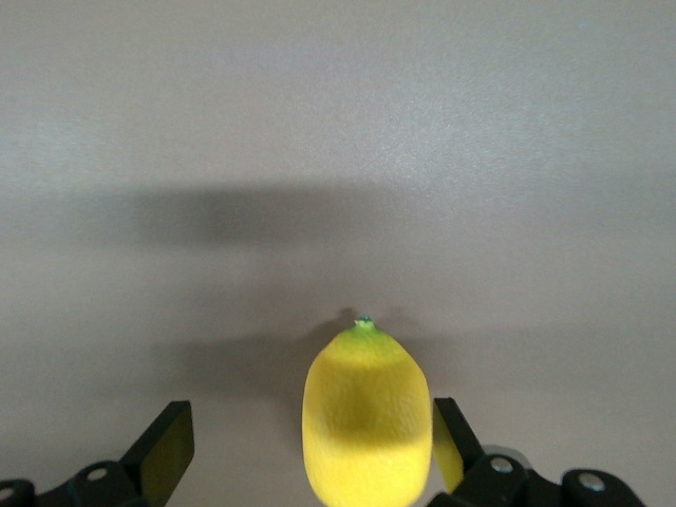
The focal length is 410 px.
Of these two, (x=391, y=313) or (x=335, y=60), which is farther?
(x=391, y=313)

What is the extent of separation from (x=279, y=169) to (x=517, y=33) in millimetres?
126

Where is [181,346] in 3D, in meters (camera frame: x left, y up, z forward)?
(0.086, -0.049, 0.219)

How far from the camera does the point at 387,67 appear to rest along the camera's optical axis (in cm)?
18.9

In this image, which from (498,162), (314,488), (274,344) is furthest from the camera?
(274,344)

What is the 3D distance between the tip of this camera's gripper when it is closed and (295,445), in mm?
80

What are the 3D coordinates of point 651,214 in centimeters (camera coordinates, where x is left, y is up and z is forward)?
(-15.1, 2.0, 19.7)

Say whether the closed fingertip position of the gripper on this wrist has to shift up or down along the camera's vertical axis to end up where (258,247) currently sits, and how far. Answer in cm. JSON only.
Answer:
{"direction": "up", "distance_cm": 6.4}

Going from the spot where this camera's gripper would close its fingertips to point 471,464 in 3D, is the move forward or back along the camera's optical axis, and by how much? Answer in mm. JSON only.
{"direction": "back", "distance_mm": 53}

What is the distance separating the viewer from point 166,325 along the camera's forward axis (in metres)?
0.217

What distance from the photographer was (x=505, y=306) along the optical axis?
0.208m

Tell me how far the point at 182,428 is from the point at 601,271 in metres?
0.202

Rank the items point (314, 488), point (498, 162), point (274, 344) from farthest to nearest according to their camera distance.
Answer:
point (274, 344) > point (498, 162) > point (314, 488)

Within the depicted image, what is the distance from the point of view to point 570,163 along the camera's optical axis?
0.194 metres

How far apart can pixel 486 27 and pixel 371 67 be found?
55 millimetres

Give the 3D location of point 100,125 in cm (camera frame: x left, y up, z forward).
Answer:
(11.8, 6.4, 19.9)

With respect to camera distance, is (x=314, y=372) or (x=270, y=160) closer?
(x=314, y=372)

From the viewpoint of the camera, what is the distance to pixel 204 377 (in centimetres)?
22.2

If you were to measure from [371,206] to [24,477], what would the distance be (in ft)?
0.839

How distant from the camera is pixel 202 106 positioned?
0.642 feet

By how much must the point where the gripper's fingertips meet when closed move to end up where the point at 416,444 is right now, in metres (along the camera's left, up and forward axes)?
(-0.041, -0.015, -0.002)

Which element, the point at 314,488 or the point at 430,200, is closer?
the point at 314,488

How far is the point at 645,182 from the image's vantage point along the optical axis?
0.194m

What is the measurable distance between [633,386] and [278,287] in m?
0.194

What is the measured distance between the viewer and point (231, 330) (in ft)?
0.710

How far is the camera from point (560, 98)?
189 millimetres

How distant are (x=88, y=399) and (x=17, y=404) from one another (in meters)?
0.041
